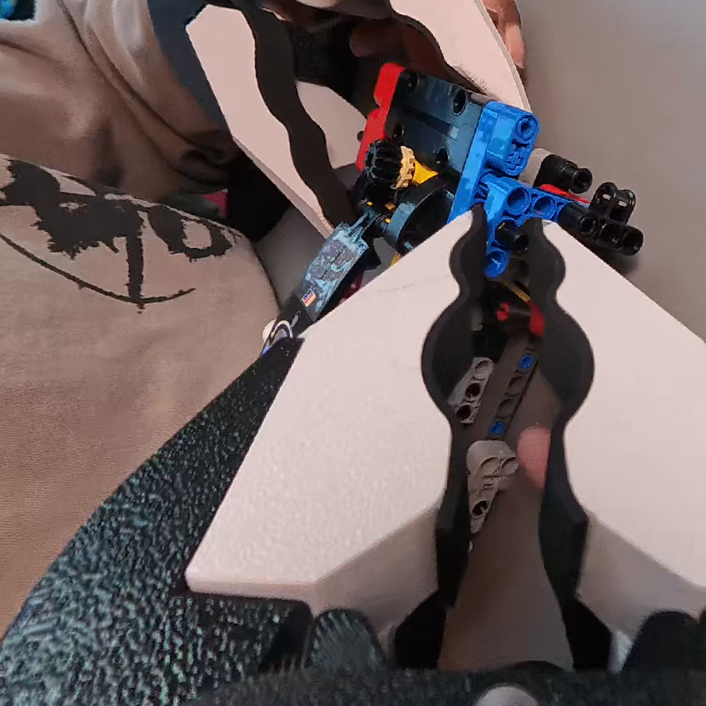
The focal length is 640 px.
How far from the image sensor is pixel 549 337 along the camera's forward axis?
0.330 ft

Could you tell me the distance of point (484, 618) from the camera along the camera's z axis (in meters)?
0.209

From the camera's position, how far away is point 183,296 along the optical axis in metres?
0.384

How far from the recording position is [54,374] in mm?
324

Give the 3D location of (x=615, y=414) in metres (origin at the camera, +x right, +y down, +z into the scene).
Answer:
(0.034, 0.008, 0.078)

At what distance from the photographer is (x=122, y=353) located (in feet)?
1.132

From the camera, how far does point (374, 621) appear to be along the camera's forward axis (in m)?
0.075

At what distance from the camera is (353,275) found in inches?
7.28

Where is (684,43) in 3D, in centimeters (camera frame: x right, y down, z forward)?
(9.2, -8.6, 15.2)

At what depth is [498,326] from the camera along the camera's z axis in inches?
6.72

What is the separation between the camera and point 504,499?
0.205 meters
